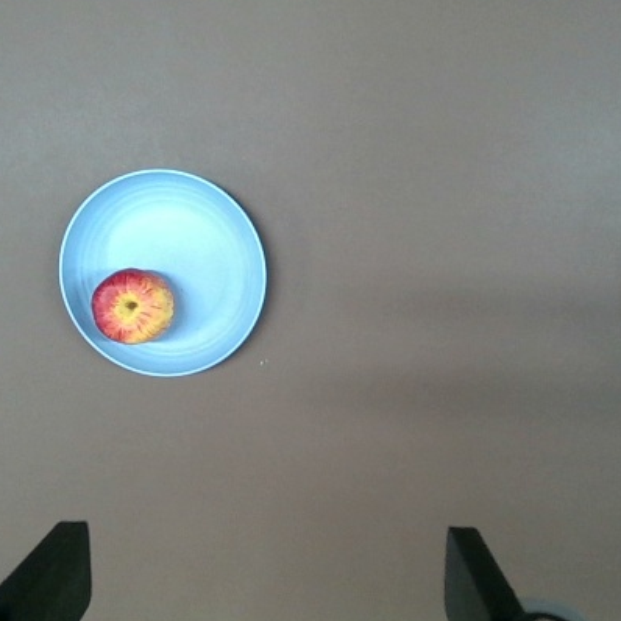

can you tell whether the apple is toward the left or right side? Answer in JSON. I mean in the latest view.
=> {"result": "left"}
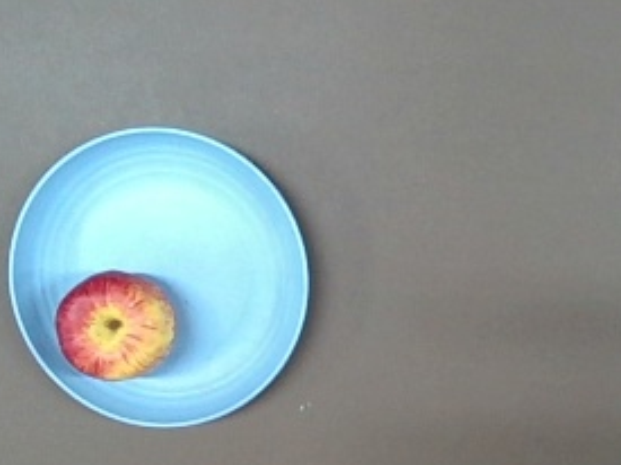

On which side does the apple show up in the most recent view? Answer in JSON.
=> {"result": "left"}
